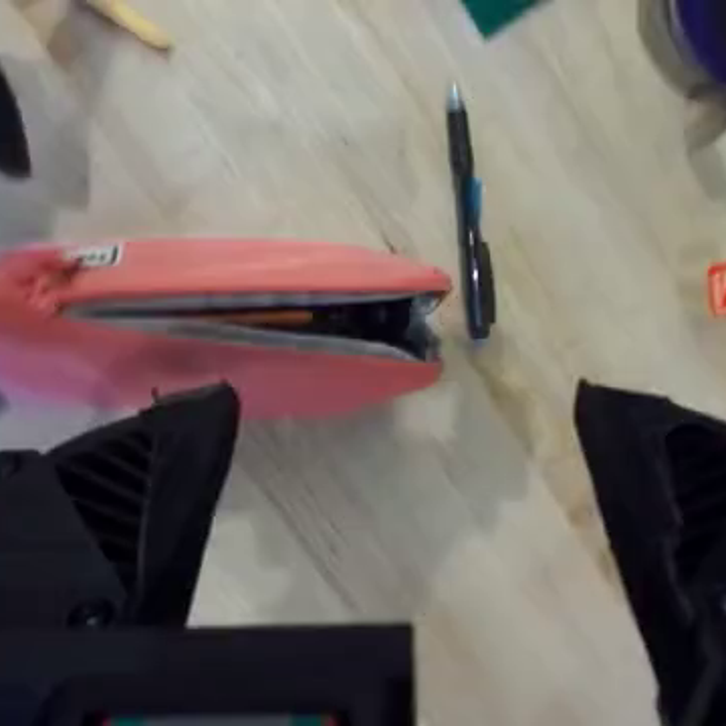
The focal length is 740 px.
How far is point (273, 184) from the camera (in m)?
0.40
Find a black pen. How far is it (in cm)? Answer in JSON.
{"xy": [466, 212], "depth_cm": 41.4}
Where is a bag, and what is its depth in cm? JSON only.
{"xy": [194, 319], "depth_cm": 30.4}
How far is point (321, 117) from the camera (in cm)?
40.0
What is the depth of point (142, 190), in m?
0.38
